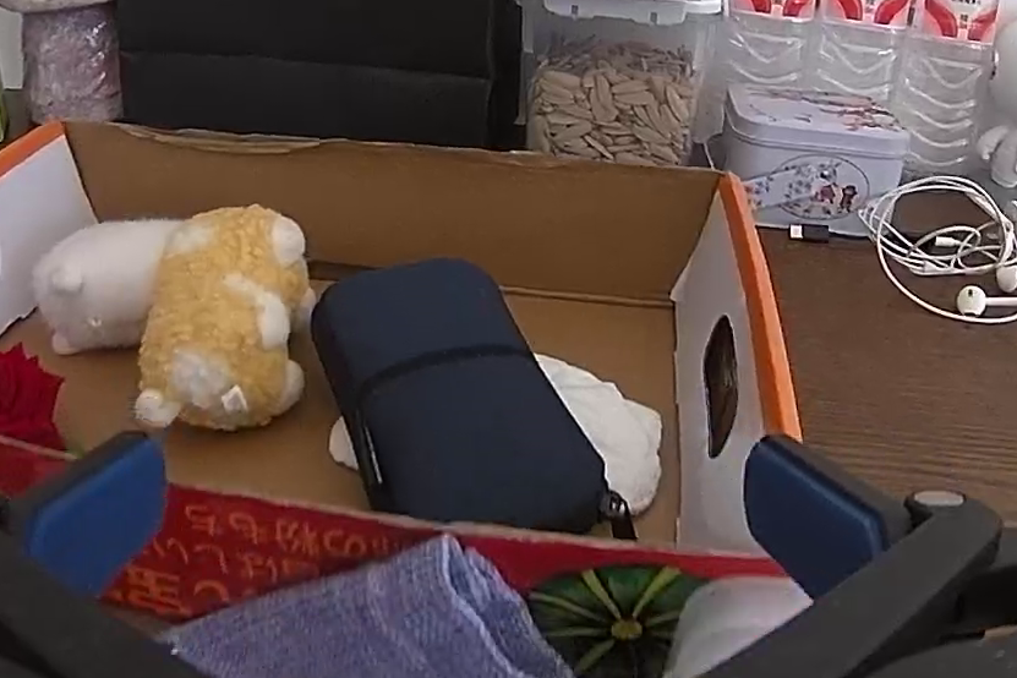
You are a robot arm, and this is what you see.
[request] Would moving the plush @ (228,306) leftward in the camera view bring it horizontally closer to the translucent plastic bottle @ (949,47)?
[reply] No
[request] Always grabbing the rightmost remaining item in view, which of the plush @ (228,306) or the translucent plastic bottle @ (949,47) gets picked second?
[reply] The plush
